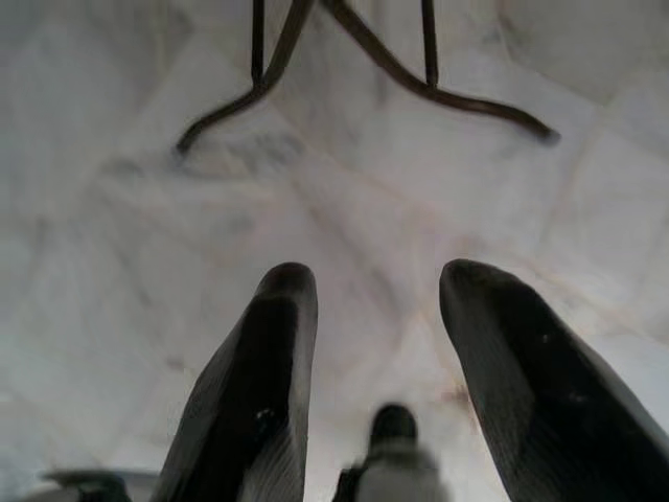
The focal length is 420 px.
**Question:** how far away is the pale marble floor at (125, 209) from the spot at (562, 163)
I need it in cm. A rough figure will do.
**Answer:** I get 78 cm.

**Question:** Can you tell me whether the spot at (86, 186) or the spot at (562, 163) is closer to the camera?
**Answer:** The spot at (562, 163) is nearer.

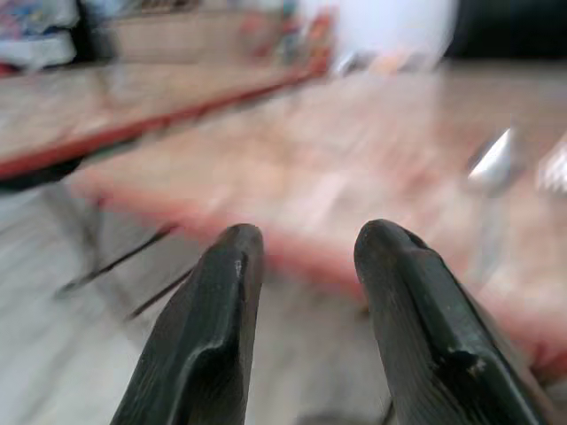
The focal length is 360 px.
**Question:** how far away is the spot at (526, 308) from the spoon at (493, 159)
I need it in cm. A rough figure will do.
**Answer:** I get 16 cm.

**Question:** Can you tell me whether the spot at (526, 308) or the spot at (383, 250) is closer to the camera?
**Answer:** The spot at (383, 250) is nearer.

